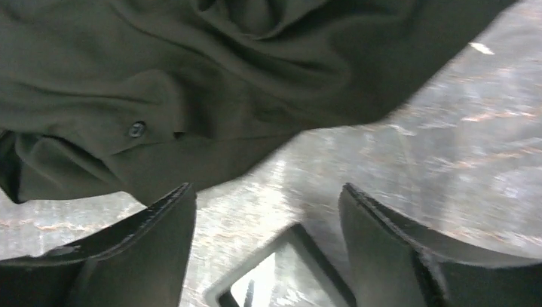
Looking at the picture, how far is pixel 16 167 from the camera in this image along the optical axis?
284 mm

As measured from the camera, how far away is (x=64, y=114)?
9.46 inches

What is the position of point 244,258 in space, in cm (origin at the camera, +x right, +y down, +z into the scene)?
(-1.7, 6.7, 20.8)

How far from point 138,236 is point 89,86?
0.595 ft

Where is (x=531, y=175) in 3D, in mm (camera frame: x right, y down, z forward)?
(125, 10, 155)

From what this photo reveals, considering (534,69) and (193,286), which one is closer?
(534,69)

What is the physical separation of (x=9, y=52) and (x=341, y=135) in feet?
0.823

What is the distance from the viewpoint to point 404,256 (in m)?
0.076

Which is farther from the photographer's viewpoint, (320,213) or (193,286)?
(193,286)

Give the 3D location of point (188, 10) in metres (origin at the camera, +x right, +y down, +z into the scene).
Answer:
(-0.053, -0.092, 0.209)

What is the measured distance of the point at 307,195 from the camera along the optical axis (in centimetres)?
19.5

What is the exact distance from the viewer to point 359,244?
4.48 inches

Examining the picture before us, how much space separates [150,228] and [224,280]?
0.132 meters

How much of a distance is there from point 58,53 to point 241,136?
0.503ft

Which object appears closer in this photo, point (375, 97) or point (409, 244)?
point (409, 244)

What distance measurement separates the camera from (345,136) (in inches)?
7.45

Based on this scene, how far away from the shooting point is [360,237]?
11.2 centimetres

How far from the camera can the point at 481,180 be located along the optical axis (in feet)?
0.531

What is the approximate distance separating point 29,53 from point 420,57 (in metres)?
0.265

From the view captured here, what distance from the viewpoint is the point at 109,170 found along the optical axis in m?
0.242

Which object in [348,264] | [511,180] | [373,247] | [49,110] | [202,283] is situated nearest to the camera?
[373,247]

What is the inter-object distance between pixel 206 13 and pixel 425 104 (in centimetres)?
13.5

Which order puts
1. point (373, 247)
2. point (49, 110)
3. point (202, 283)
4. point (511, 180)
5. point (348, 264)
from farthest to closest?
point (49, 110) > point (202, 283) > point (348, 264) > point (511, 180) > point (373, 247)
